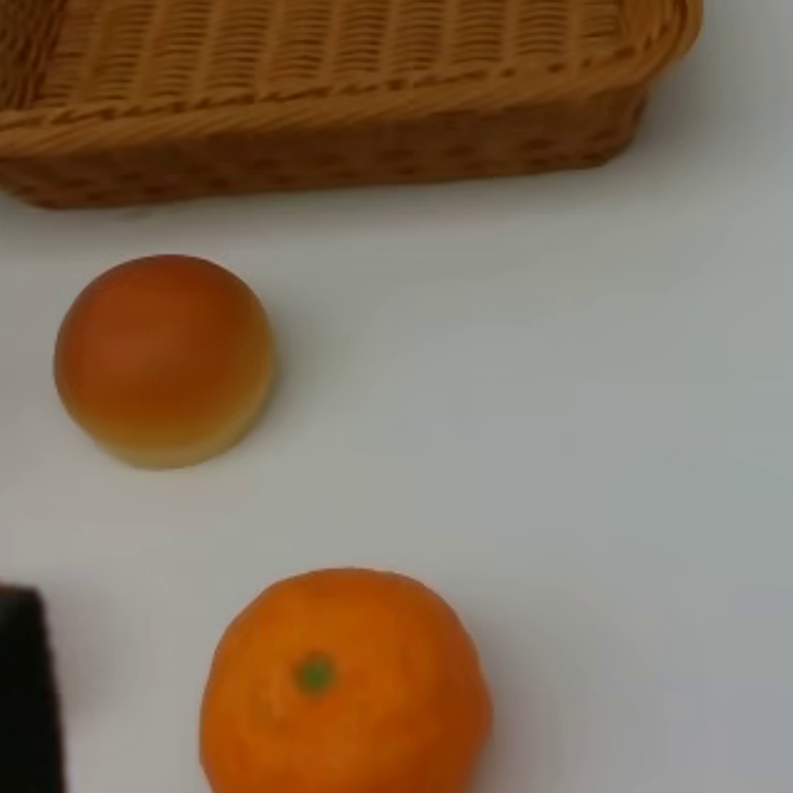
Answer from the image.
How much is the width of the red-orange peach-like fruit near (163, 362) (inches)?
Maybe 2.6 inches.
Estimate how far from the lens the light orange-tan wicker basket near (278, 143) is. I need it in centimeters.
The camera is 51.9 centimeters from the light orange-tan wicker basket near (278, 143).
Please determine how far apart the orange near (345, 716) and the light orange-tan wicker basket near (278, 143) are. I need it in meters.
About 0.226 meters.
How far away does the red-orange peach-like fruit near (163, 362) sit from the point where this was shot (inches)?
About 17.7 inches.
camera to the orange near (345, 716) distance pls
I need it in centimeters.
The orange near (345, 716) sits about 35.5 centimeters away.
